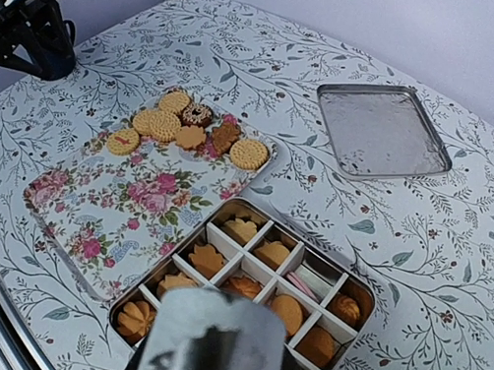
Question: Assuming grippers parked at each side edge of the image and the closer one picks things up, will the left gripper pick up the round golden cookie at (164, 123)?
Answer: Yes.

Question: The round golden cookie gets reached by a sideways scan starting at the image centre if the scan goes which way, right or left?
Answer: Left.

